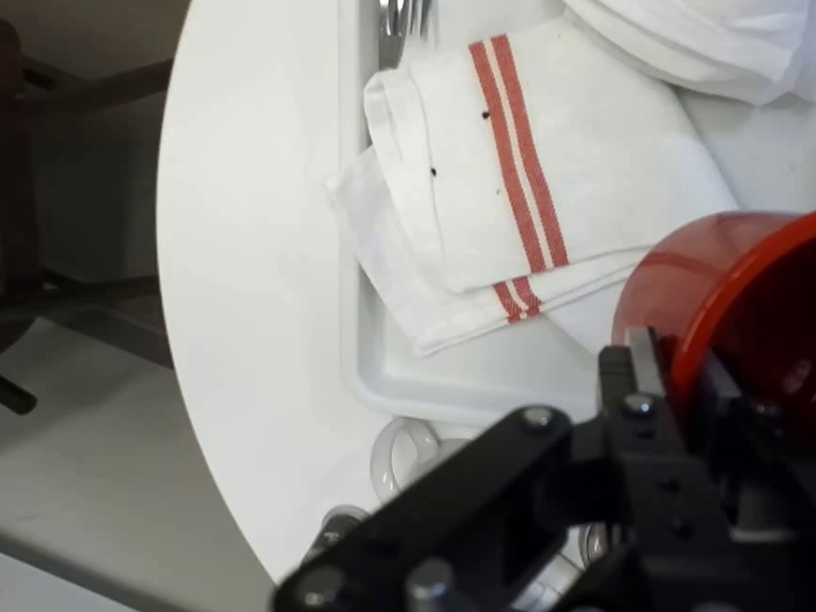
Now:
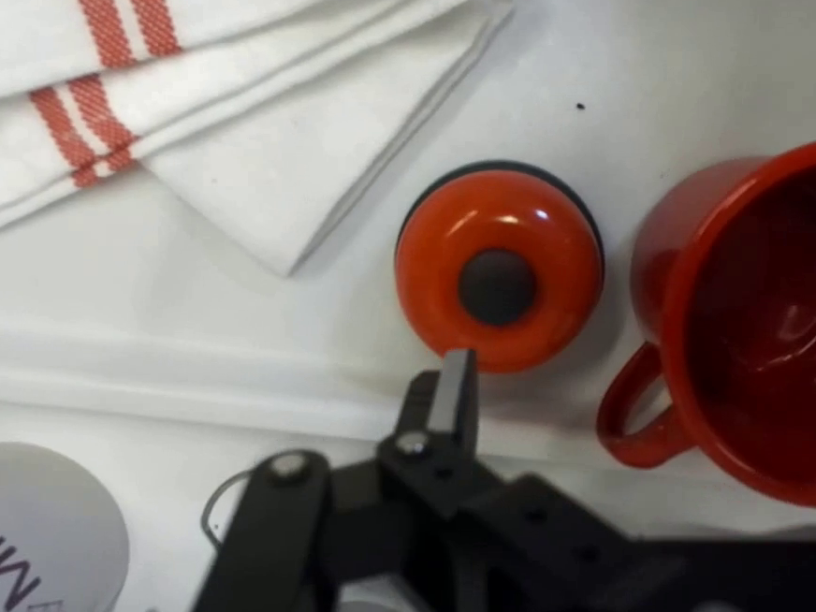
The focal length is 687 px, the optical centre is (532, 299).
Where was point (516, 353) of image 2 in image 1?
hidden
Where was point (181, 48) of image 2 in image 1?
[568, 263]
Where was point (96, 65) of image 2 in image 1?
[528, 272]
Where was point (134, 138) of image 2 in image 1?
[541, 302]
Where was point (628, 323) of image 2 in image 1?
hidden
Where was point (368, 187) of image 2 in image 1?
hidden
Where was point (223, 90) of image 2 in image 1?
[587, 281]
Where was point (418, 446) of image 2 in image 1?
on the gripper
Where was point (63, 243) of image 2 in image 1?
[495, 346]
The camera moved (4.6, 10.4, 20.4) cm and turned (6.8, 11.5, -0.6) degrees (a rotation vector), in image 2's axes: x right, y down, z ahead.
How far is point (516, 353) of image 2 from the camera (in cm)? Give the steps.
In image 1: hidden, so can't triangulate
Depth by eye ≈ 21.6 cm
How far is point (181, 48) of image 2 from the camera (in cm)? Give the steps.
In image 1: (568, 263)
Lens distortion: small
Without the rotation = (568, 263) rotated by (-6.8, -11.5, 0.6) degrees = (429, 345)
Shift in y = 345 − 48 = 297 px
Pixels from centre = 345 − 299 = 46 px
Depth = (focal length × move down − pixels from centre × move ahead) ÷ shift = (687 × 10.4 − 46 × 20.4) ÷ 297 = (7144.8 − 938.4) ÷ 297 = 6206.4 ÷ 297 = 20.9 cm
